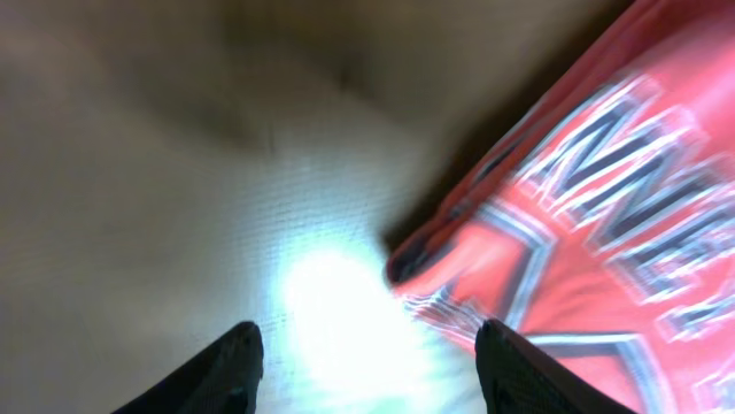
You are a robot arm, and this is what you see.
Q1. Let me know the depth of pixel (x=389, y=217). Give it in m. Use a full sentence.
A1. The estimated depth of pixel (x=389, y=217) from the camera is 0.172 meters.

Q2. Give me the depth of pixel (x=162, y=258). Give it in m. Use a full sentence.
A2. Pixel (x=162, y=258) has a depth from the camera of 0.160 meters.

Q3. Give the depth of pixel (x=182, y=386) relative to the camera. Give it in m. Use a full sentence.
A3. The distance between the lens and pixel (x=182, y=386) is 0.061 meters.

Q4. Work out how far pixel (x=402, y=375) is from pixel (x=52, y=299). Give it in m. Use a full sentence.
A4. The real-world distance between pixel (x=402, y=375) and pixel (x=52, y=299) is approximately 0.165 meters.

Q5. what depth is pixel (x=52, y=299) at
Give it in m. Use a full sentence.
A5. From the lens, pixel (x=52, y=299) is about 0.157 meters away.

